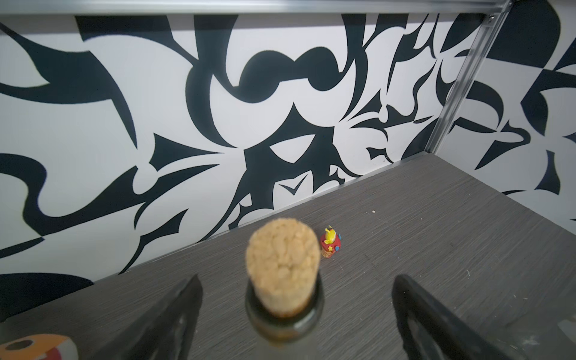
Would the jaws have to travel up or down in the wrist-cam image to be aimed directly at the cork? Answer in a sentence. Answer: To aim directly at the cork, the end effector must shift, in its own camera frame, up.
